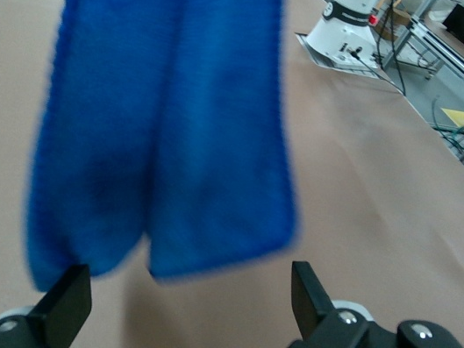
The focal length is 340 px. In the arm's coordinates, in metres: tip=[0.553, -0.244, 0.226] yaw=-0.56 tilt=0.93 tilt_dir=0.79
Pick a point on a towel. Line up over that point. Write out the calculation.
Towel: pixel (167, 102)
Going straight down, the gripper lands at: (192, 269)
Error right in the picture: about -0.026 m
Error up in the picture: about 0.050 m
Picture right, in the arm's axes = (cos(yaw), sin(yaw)) = (cos(-0.56), sin(-0.56)) = (0.847, -0.531)
Picture up, in the arm's axes = (-sin(yaw), cos(yaw)) = (0.531, 0.847)
Move = error right * picture right + error up * picture up = -0.026 * (0.847, -0.531) + 0.050 * (0.531, 0.847) = (0.005, 0.056) m
Target = tip + move = (0.553, -0.244) + (0.005, 0.056) = (0.558, -0.188) m
Distance to move = sqrt(0.005^2 + 0.056^2) = 0.056 m
Lined up already (within 0.02 m)? 0.056 >= 0.02, so no
